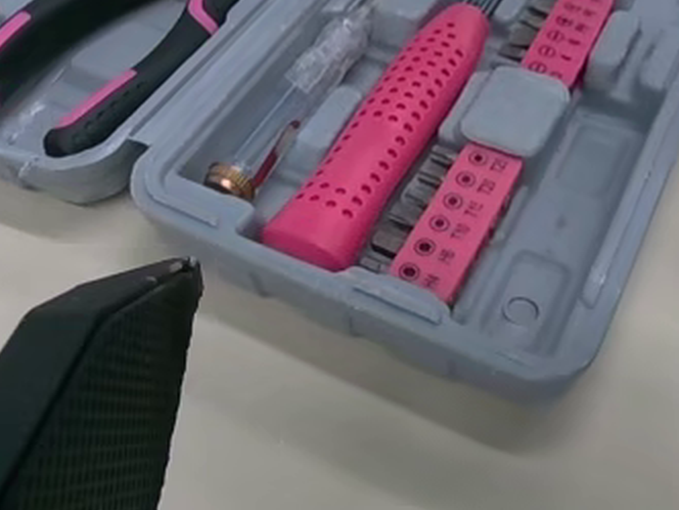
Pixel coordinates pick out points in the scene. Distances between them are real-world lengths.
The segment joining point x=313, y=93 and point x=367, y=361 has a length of 0.078 metres.
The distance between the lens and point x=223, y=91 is 0.214 metres.
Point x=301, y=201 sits 0.192 metres from the camera.
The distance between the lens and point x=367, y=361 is 0.186 metres.
